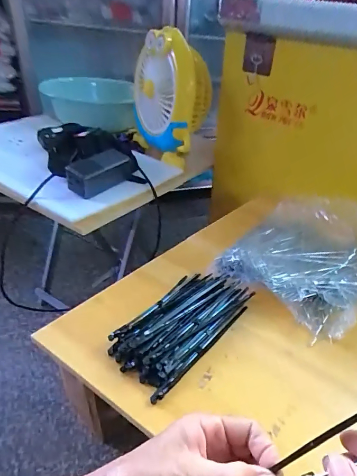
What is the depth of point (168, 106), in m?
0.804
